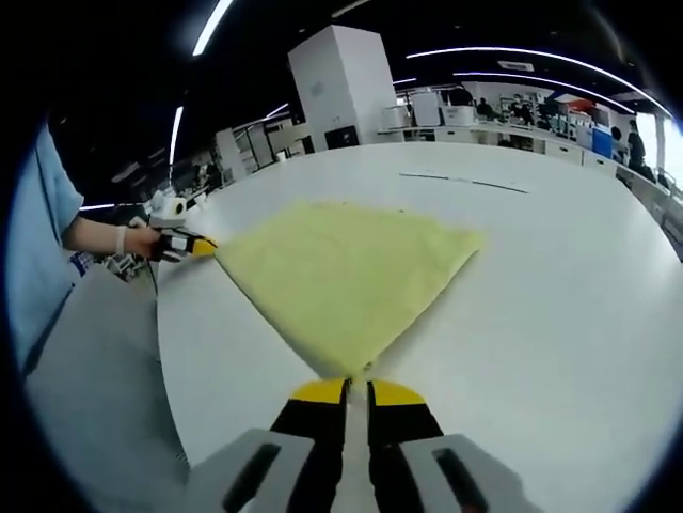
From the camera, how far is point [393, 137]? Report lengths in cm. Depth: 252.0 cm.
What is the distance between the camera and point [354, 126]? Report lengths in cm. 235.3 cm or so.
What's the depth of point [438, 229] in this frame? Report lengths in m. It's roughly 0.249 m from the lens.
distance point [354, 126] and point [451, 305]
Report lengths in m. My estimate is 2.848 m.
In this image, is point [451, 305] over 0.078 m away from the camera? yep
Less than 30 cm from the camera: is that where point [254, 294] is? yep
